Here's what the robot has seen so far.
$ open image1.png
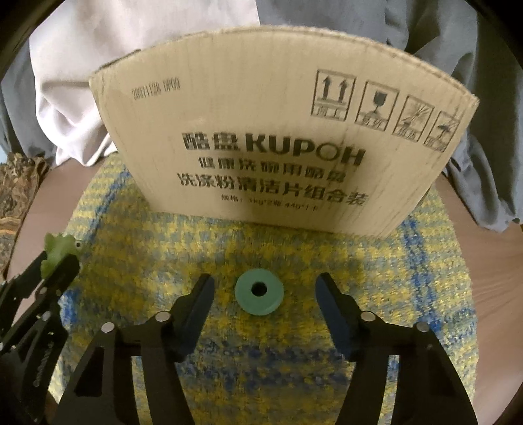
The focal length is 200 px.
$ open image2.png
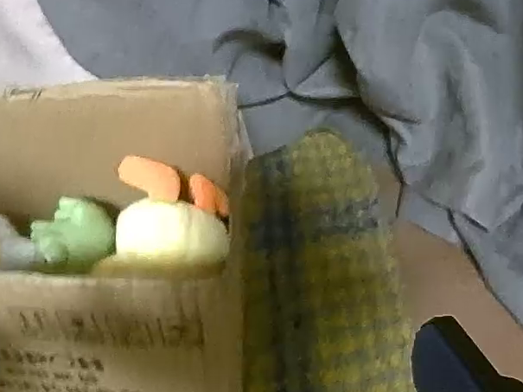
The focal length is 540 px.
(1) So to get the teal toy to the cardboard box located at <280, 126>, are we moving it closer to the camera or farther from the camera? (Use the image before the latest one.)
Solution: closer
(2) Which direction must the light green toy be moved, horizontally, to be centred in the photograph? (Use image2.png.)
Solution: right
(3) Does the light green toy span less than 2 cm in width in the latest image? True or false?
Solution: False
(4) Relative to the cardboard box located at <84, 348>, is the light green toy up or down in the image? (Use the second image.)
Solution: up
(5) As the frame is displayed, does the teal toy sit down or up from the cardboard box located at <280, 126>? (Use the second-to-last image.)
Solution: down
